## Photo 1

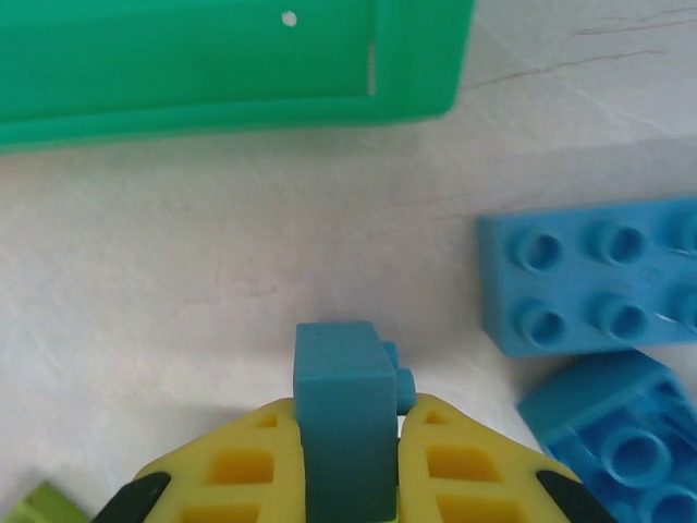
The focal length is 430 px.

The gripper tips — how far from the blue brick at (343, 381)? 0.017 meters
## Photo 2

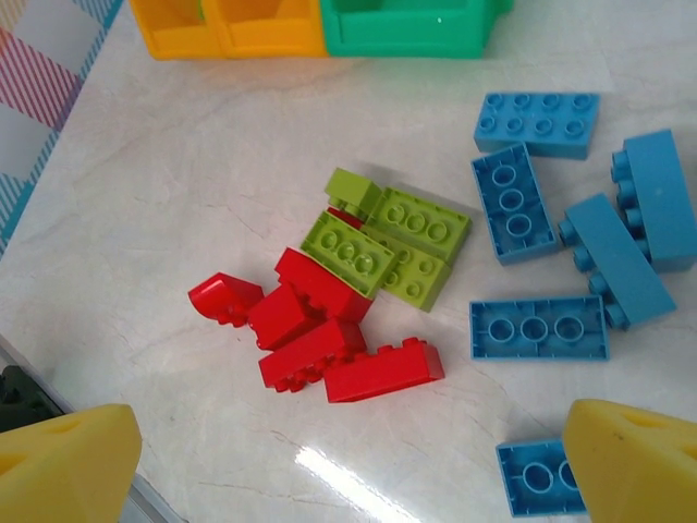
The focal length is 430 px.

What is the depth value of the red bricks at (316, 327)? 0.284 meters
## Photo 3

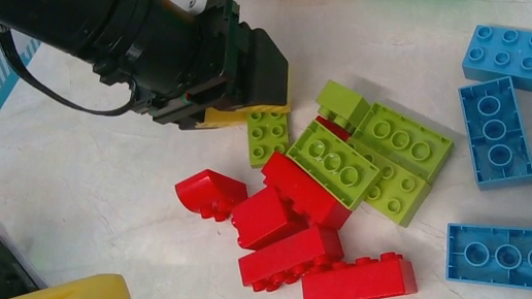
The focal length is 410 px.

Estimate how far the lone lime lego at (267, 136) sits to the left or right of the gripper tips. 0.047 meters to the left
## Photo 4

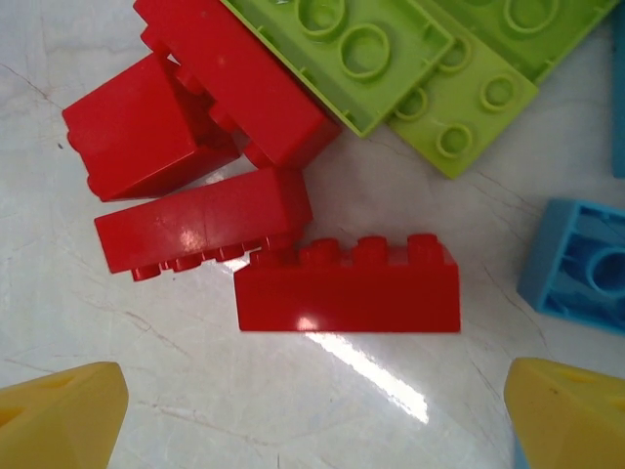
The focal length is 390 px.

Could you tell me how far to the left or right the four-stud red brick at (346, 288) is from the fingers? 0.009 meters to the right
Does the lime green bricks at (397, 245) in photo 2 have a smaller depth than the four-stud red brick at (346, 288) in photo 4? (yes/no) no
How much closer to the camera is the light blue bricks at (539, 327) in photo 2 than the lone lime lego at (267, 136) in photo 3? 0.097 meters
